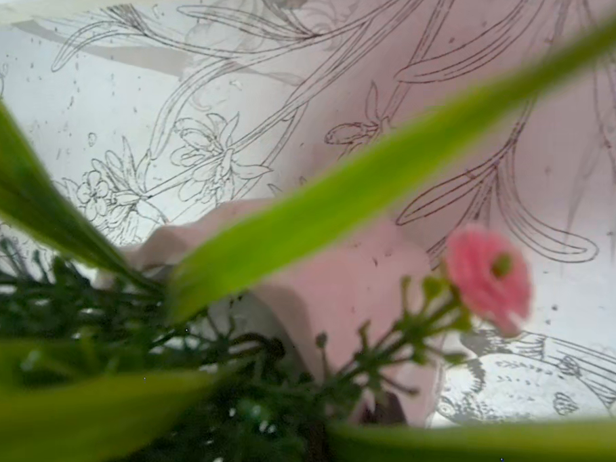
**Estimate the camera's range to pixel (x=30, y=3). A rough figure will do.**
0.16 meters or so.

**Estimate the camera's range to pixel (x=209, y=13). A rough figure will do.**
0.20 meters or so.

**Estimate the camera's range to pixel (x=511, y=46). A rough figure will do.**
0.15 meters or so.

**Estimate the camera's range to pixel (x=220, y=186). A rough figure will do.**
0.21 meters or so.

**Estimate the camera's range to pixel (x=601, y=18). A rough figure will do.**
0.14 meters or so.

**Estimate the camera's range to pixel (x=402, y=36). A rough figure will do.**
0.17 meters or so.

